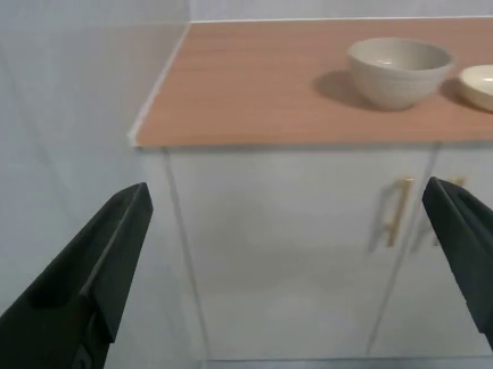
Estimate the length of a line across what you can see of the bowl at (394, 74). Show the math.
Physical span ≈ 12.7 cm
Opposite edges: (351, 74), (446, 74)
Apparent span = 446 - 351 = 95 px
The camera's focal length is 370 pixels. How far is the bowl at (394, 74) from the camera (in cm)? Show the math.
Distance from the camera = focal length × physical span / apparent span = 370 × 12.7 / 95 = 49.5 cm
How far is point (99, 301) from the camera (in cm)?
8.5
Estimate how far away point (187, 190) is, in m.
0.568
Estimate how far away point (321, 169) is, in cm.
54.8
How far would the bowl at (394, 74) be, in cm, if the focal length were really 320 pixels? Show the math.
Distance from the camera = focal length × physical span / apparent span = 320 × 12.7 / 95 = 42.8 cm
